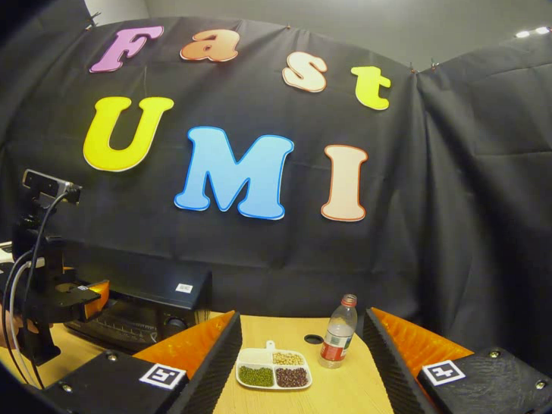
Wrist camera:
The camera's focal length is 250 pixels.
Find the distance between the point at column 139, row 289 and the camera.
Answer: Approx. 37.7 centimeters.
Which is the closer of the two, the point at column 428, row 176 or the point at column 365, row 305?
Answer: The point at column 365, row 305.
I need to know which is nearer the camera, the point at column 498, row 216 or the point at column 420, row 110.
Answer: The point at column 498, row 216.
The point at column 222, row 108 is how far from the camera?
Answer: Approx. 77.7 centimeters.
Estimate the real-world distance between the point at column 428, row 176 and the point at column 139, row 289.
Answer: Approx. 108.1 centimeters.
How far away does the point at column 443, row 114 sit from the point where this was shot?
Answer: Approx. 89.7 centimeters.
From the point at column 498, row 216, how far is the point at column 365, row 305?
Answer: Approx. 63.5 centimeters.
